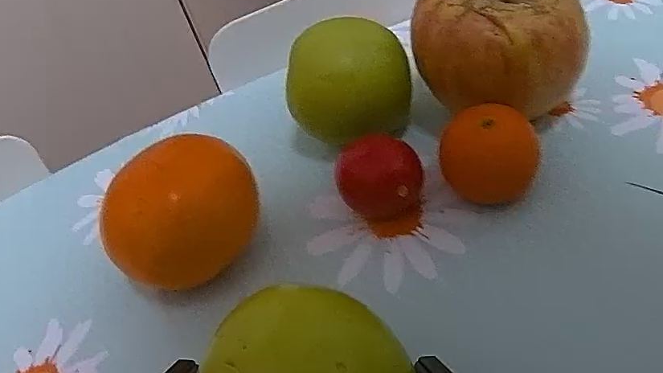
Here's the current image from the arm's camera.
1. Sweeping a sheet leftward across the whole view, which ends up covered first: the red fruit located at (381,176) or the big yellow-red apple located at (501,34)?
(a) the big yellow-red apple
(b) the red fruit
a
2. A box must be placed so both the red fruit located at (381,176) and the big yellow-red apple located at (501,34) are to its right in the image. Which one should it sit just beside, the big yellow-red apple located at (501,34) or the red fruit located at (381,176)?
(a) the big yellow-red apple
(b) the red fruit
b
